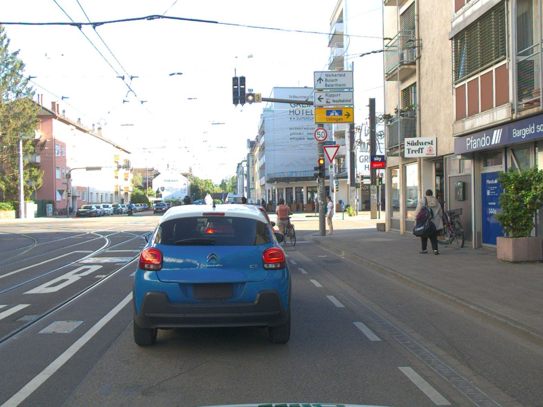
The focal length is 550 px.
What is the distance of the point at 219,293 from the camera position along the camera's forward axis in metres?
5.50

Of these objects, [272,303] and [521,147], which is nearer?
[272,303]

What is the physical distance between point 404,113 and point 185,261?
595 inches

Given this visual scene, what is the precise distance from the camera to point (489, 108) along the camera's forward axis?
42.3 feet

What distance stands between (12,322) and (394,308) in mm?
5189

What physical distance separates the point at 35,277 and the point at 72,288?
2.10 m

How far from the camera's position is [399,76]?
65.8 feet

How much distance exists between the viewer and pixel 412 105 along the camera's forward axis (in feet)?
62.4

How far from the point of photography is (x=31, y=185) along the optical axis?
6715cm

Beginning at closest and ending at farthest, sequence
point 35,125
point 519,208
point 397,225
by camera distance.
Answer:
point 519,208
point 397,225
point 35,125

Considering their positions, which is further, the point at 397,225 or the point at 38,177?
the point at 38,177

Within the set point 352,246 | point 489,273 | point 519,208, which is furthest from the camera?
point 352,246

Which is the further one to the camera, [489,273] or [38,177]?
[38,177]

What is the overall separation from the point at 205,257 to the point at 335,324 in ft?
7.68

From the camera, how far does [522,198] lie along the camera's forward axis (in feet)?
38.3

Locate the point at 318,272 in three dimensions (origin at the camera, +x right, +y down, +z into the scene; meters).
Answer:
(1.06, 1.49, 12.45)

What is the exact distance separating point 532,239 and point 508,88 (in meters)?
3.21

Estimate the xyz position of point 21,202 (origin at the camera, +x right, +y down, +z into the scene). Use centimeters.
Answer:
(-2683, -10, 5884)

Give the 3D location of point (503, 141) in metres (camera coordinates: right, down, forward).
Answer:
(5.28, -1.35, 12.46)

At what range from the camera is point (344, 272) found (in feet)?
39.7

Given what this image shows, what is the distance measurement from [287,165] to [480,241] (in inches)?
2351

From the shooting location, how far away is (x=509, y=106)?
39.0 feet

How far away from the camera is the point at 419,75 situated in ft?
62.1
